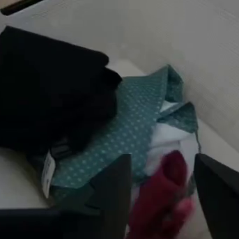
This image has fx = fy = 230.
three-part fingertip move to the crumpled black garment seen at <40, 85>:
11 cm to the left, then 1 cm up, then 12 cm forward.
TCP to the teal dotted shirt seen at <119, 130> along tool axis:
14 cm.
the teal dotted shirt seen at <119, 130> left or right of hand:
Left.
